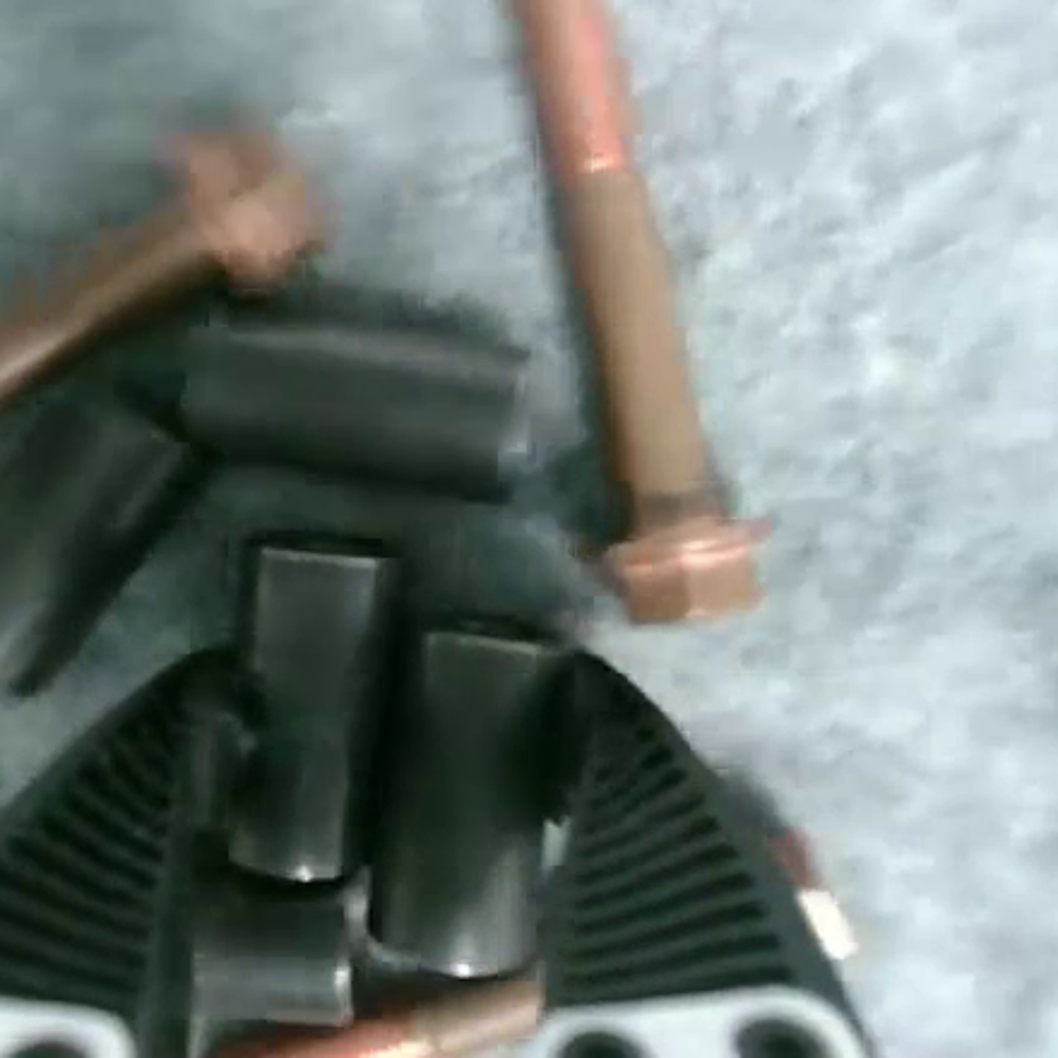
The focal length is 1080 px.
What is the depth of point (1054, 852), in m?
0.125
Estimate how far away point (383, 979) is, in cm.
13.0
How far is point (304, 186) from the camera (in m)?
0.122
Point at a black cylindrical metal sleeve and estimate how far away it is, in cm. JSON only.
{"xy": [465, 794], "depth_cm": 11.6}
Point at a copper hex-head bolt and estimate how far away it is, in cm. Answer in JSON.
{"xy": [246, 215], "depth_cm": 11.7}
